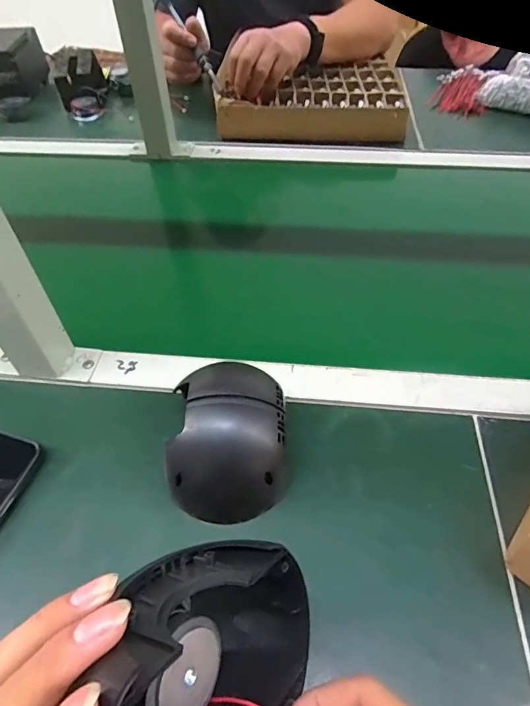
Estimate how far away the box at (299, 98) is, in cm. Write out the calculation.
Edge pixels: (213, 101), (407, 101)
Actual size ≈ 33.3 cm
Size in pixels = 407 - 213 = 194 px
Focal length ≈ 450 px
Distance = focal length * actual size / size in pixels = 450 * 33.3 / 194 = 77.2 cm
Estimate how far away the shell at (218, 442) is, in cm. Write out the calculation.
Edge pixels: (225, 361), (225, 525)
Actual size ≈ 12.6 cm
Size in pixels = 525 - 361 = 164 px
Distance = focal length * actual size / size in pixels = 450 * 12.6 / 164 = 34.6 cm
